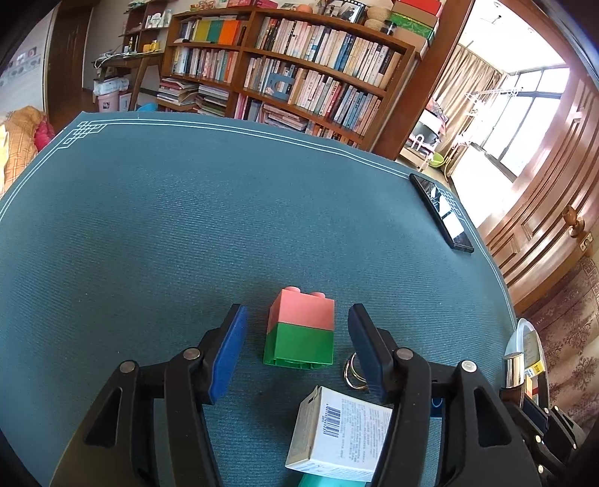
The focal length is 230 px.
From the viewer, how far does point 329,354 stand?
0.358 ft

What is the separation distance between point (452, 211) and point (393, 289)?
0.296 metres

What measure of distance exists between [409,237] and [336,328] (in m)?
0.158

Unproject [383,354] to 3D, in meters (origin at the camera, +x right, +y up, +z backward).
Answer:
(0.033, -0.039, -0.076)

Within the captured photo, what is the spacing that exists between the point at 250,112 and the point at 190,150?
44.63 inches

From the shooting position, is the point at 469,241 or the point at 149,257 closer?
the point at 149,257

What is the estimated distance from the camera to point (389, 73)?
0.706m

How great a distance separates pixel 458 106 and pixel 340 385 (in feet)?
16.567

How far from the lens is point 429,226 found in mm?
286

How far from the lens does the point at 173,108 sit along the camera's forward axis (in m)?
1.205

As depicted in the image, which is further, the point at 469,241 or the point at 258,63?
the point at 258,63

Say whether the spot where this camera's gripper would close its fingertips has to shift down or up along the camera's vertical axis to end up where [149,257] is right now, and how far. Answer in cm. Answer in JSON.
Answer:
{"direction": "up", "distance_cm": 3.0}

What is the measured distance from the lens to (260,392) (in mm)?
112

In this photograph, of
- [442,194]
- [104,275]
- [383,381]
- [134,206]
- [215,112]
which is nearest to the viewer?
[383,381]

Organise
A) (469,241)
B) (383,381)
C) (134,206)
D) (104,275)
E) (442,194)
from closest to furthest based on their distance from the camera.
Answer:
(383,381) < (104,275) < (134,206) < (469,241) < (442,194)

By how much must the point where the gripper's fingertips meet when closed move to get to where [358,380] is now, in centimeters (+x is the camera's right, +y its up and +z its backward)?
(4.1, -5.1, 0.0)

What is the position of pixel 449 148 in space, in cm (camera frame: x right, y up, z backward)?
(292.6, 193.1, -336.4)

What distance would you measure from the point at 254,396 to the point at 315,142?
0.334m

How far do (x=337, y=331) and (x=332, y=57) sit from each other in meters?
1.139

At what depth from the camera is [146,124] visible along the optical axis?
240 mm

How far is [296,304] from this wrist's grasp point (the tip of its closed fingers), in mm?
13

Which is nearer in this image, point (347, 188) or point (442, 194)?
point (347, 188)

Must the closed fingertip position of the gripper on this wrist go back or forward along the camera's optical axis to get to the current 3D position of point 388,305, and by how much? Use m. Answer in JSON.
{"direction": "forward", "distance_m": 0.046}

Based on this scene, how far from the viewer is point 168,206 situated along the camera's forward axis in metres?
0.171

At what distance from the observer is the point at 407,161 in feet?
9.513

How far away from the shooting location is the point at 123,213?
0.151 m

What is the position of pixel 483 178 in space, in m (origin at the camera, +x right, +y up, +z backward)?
(2.625, 1.007, -2.300)
